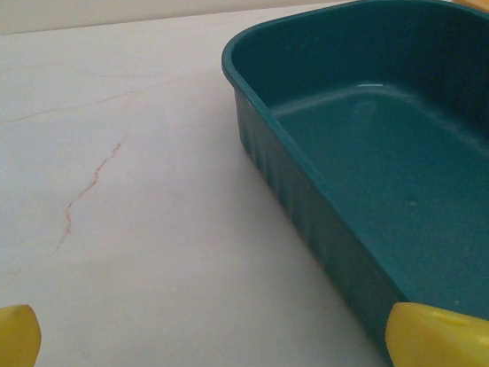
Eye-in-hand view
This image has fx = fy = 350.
1. If the end effector should aim straight at the teal tray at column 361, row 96, what in-plane move is needed, in cm?
right by 11.5; up by 2.4
2. If we only count the gripper's forward direction, how far is the teal tray from the fingertips, in cm?
20.0
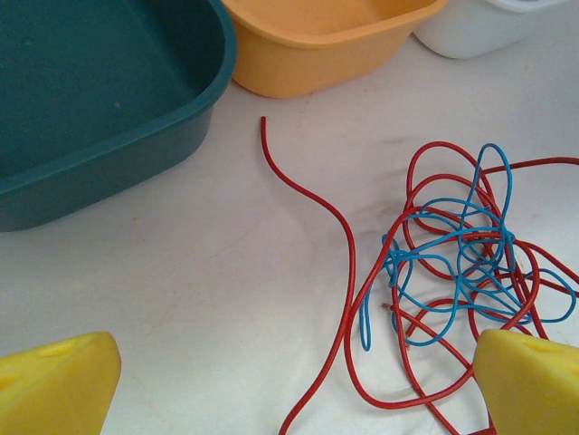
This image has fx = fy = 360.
3. If the end effector should aim straight at the white bin at column 471, row 27, what in-plane move is needed, in cm?
right by 12.9; up by 8.5
4. If we only count the gripper's forward direction, how far is the teal bin at column 111, row 83 from the fingertips, in cm?
15.3
